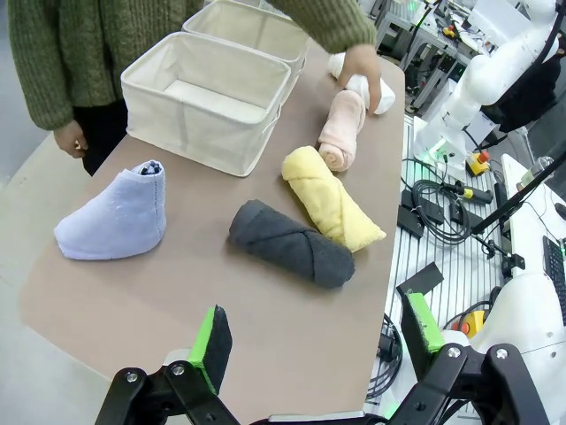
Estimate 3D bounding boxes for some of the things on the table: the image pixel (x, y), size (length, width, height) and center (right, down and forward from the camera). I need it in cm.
- dark gray rolled towel: [258, 229], [20.2, 6.9, 8.2], [1.0, 6.6, 51.5] cm

